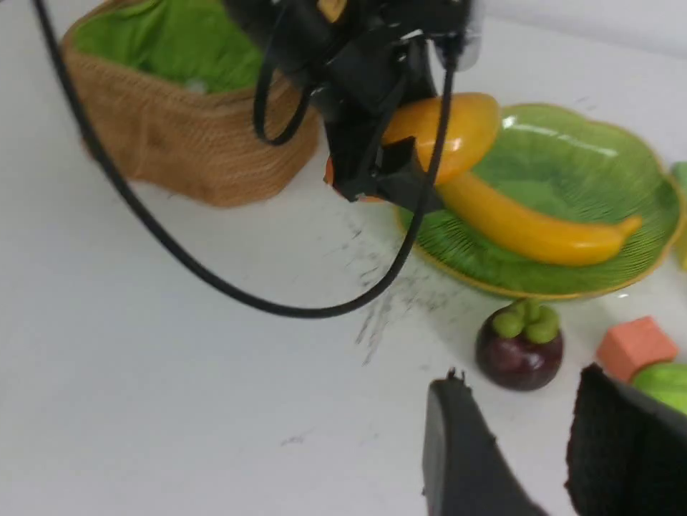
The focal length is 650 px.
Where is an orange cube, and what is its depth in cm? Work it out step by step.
Location: (635, 346)
Opposite edges: (623, 323), (644, 366)
Apparent size = √((644 − 623)² + (366 − 323)²) = 48 px
Real size ≈ 3.6 cm
Distance = focal length × real size / apparent size = 650 × 3.6 / 48 = 48.8 cm
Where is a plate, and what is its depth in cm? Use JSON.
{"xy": [565, 162], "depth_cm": 64.3}
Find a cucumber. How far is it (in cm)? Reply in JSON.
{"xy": [673, 384], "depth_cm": 45.0}
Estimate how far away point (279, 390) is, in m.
0.531
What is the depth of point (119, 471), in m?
0.503
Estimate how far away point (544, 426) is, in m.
0.485
